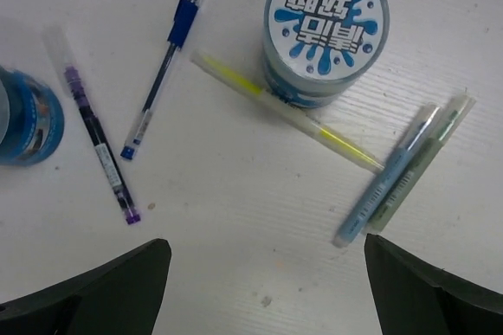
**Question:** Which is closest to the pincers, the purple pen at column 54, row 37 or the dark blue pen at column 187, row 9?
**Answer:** the dark blue pen

